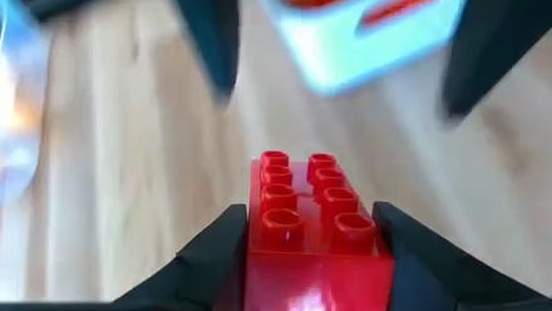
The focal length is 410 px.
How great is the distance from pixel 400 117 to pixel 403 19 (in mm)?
60

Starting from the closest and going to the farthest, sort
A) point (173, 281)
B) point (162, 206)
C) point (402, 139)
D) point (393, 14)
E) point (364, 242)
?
point (173, 281) < point (364, 242) < point (393, 14) < point (402, 139) < point (162, 206)

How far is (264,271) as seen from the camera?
8.2cm

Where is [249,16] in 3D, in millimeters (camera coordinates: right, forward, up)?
(-22, 335, 115)

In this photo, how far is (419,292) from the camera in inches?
2.92

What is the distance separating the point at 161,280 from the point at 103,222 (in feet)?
0.80

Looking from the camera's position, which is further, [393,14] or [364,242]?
[393,14]

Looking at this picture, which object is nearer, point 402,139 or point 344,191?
point 344,191

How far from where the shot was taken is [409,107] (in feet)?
0.85

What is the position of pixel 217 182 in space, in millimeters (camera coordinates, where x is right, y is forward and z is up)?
(-39, 274, -18)

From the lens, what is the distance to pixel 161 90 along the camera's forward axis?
0.33 metres

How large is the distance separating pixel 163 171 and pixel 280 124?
9.0 cm

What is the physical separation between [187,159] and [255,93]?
0.07m

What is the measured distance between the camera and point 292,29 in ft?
0.74

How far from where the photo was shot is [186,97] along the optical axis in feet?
1.03

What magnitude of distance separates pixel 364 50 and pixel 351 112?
4.1cm

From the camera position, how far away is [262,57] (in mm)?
311

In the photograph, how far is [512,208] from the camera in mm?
216

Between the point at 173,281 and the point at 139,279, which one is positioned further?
the point at 139,279

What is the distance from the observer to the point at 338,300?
84 mm

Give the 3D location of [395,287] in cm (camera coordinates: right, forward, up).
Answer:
(2.5, 8.4, -2.7)

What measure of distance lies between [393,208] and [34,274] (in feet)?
0.90

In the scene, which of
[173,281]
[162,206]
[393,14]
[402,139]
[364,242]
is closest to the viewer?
[173,281]
